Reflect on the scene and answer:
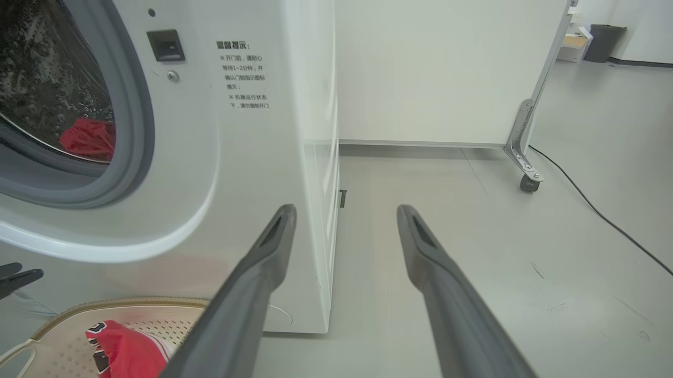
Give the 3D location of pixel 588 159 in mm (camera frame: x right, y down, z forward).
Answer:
(883, -97, 866)

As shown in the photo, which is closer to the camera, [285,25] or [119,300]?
[285,25]

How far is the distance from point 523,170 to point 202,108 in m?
0.840

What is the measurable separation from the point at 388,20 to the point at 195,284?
2.261 feet

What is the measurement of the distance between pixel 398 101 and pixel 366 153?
0.719 feet

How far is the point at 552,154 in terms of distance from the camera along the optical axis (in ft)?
2.934

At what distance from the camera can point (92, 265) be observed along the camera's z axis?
0.320 metres

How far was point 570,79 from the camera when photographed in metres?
1.598

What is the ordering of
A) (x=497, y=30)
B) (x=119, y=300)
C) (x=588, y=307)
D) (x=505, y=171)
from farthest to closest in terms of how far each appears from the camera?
(x=505, y=171), (x=497, y=30), (x=588, y=307), (x=119, y=300)

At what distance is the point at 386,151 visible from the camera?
920 mm

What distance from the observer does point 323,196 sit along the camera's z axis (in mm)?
335

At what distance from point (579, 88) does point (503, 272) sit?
64.04 inches

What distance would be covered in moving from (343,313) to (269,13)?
0.465 m

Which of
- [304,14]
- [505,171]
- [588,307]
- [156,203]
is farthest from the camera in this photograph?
[505,171]

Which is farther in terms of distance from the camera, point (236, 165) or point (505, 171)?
point (505, 171)

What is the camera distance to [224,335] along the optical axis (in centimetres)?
5.4

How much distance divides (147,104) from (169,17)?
7.2 cm

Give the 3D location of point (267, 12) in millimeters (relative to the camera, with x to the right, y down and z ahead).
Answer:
(-39, -101, 147)

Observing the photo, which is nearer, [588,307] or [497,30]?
[588,307]

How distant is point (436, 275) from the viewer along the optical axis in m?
0.073

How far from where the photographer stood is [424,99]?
0.751 meters

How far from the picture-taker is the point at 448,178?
2.618ft

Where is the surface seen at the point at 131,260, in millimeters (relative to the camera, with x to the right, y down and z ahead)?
(-248, 90, 308)
